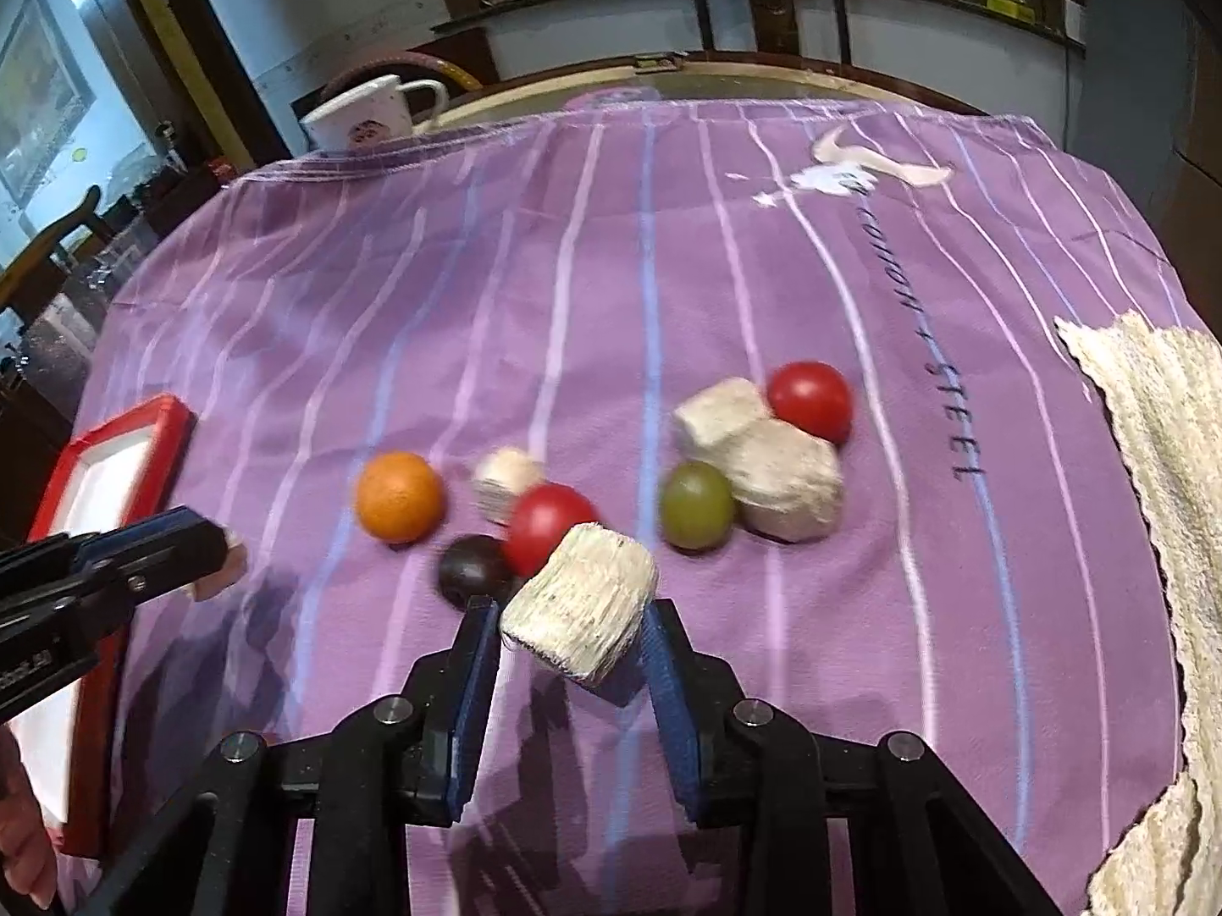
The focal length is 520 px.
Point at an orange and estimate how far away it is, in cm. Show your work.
Location: (402, 498)
Edge pixels: (400, 452), (400, 543)
Apparent size = 543 - 452 = 91 px
Real size ≈ 3.3 cm
Distance from the camera = focal length × real size / apparent size = 520 × 3.3 / 91 = 18.9 cm
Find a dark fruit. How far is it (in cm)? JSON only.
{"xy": [472, 566], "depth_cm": 16.0}
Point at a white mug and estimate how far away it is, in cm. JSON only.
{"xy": [369, 112], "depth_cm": 36.3}
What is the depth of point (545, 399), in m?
0.213
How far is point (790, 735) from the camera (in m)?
0.067
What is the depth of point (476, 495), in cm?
18.3
